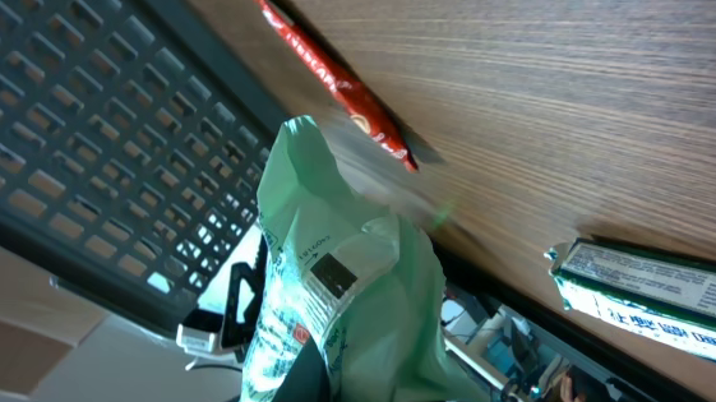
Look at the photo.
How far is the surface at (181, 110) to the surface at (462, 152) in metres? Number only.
0.311
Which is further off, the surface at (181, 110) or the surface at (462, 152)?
surface at (181, 110)
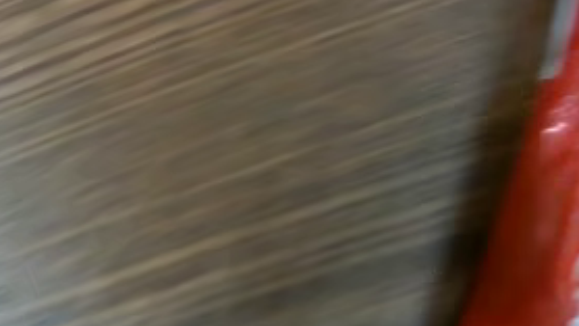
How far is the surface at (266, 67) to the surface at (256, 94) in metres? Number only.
0.005
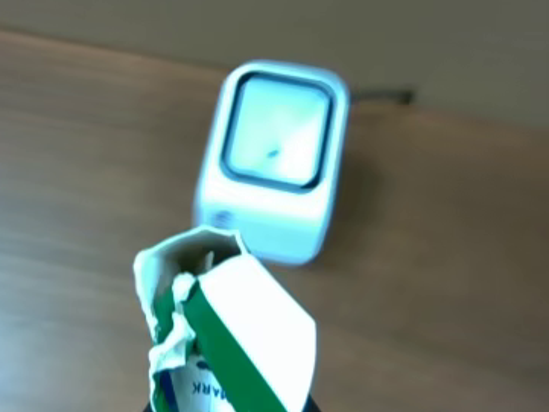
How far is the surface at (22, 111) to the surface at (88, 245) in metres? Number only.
0.156
